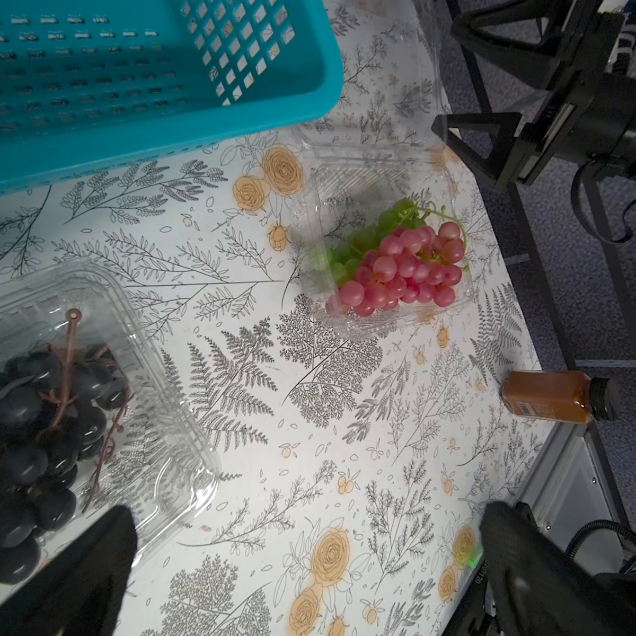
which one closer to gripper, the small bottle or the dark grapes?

The closer one is the dark grapes.

